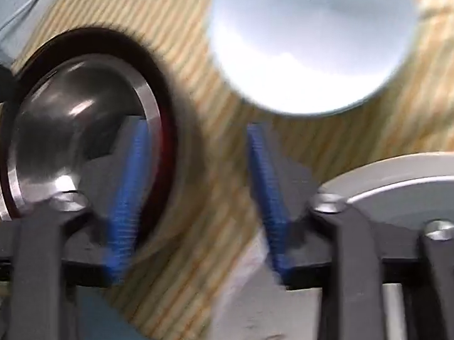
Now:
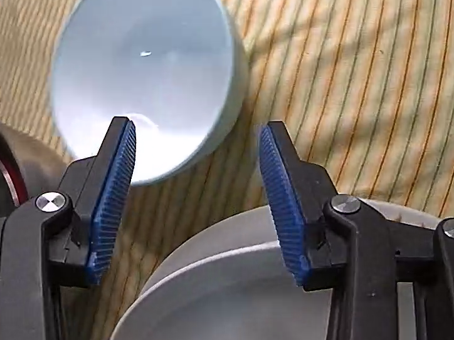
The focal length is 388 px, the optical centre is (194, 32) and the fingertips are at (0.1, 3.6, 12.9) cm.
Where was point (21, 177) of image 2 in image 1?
[171, 91]
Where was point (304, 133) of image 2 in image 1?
[432, 101]
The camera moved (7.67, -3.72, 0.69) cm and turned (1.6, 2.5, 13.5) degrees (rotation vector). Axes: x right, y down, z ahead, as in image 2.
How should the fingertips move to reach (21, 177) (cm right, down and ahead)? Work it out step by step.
Same point in image 1: (171, 91)
Lens distortion: too large to triangulate
Depth by eye ≈ 17.5 cm
Right of the camera ≈ -8.9 cm
Down from the camera ≈ 7.4 cm
From the fingertips = (right, down, depth) − fingertips = (-8.9, 7.4, 17.5) − (0.1, 3.6, 12.9) = (-9.0, 3.8, 4.6) cm
Would closing now pinch that exact spot? no
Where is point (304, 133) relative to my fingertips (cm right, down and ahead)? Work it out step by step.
Same point in image 1: (432, 101)
Lens distortion: too large to triangulate
Depth by eye ≈ 18.3 cm
Right of the camera ≈ 5.5 cm
Down from the camera ≈ 5.0 cm
From the fingertips = (right, down, depth) − fingertips = (5.5, 5.0, 18.3) − (0.1, 3.6, 12.9) = (5.4, 1.4, 5.4) cm
Would closing now pinch that exact spot? no
